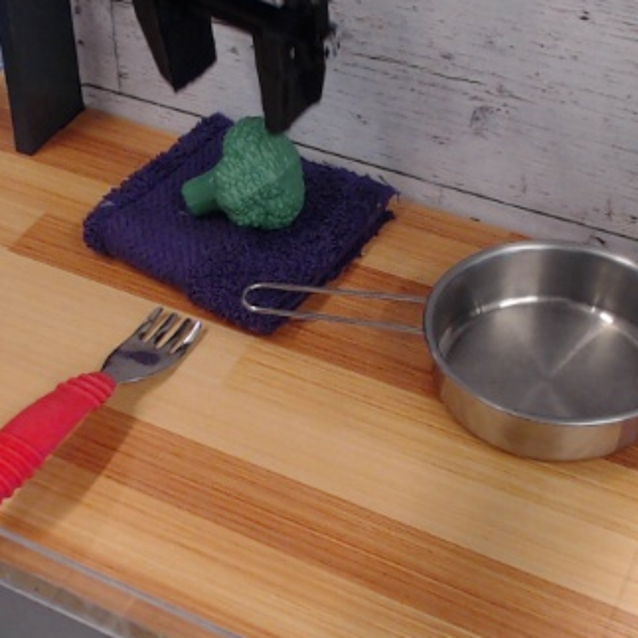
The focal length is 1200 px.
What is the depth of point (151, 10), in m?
0.47
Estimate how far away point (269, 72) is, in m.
0.45
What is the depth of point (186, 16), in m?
0.49
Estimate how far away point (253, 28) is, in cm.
45.0
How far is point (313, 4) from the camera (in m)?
0.42
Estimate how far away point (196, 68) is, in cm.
50.4
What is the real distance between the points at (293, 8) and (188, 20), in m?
0.07
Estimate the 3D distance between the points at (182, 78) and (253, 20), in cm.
6.2
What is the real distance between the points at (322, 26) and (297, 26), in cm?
0.9
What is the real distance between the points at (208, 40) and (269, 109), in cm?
6.0
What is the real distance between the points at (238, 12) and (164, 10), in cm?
3.8
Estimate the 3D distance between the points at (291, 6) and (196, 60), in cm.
7.9
